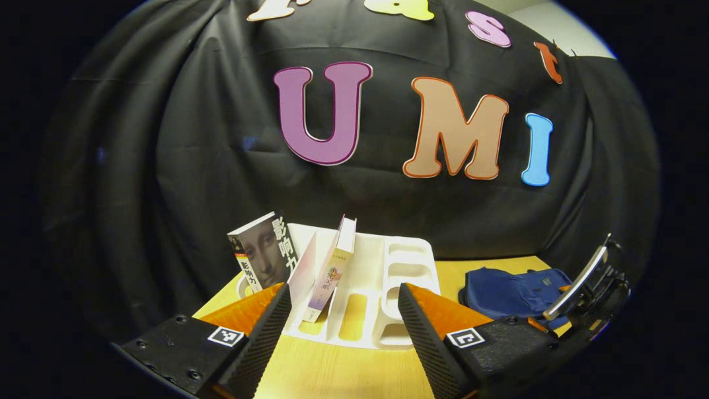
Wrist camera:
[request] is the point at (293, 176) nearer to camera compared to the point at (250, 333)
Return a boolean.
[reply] false
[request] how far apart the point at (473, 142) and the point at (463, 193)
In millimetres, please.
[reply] 179 millimeters
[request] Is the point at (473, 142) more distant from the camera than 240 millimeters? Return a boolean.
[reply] true
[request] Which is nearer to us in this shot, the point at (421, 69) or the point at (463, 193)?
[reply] the point at (421, 69)
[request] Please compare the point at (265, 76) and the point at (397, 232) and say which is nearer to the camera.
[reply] the point at (265, 76)
